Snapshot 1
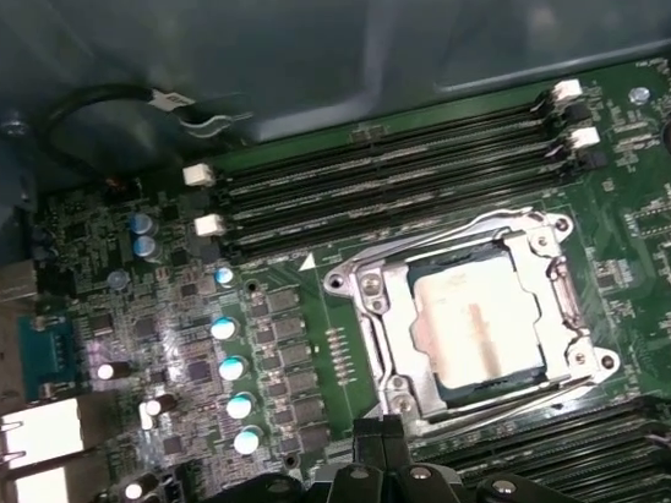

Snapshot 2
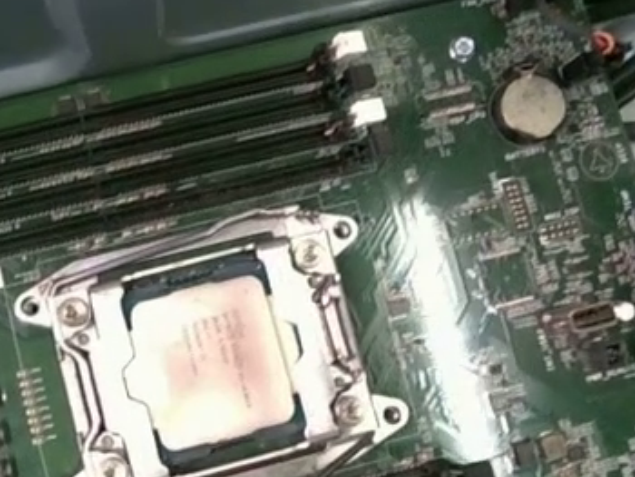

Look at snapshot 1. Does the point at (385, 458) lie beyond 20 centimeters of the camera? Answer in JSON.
{"result": false}
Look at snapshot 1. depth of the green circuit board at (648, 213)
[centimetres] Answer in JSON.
{"result_cm": 19.4}
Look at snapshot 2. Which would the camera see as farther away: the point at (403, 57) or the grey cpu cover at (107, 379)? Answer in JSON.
{"result": "point at (403, 57)"}
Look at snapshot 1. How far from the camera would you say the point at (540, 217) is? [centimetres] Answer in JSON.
{"result_cm": 19.0}
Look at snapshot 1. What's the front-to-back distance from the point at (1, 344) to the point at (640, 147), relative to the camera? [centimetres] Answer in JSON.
{"result_cm": 3.4}
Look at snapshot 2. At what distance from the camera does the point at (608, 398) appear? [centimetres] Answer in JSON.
{"result_cm": 22.7}
